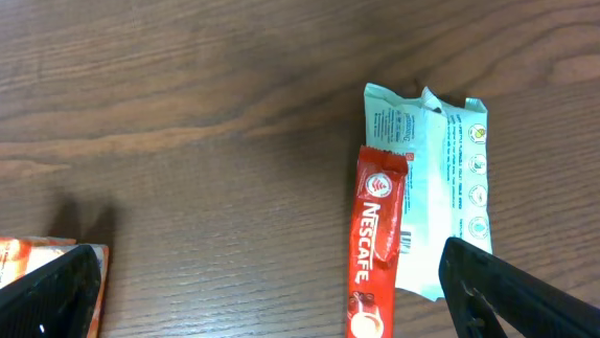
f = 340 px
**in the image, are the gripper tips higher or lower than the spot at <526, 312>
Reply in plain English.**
The gripper tips are higher in the image.

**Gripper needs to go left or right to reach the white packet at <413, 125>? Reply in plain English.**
Relative to the end effector, the white packet at <413, 125> falls on the right.

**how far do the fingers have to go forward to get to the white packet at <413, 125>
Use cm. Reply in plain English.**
In the gripper's forward direction, the gap from the tips to the white packet at <413, 125> measures 13.3 cm.

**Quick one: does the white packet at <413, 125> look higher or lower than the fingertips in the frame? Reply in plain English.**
In the frame, the white packet at <413, 125> appears higher than the fingertips.

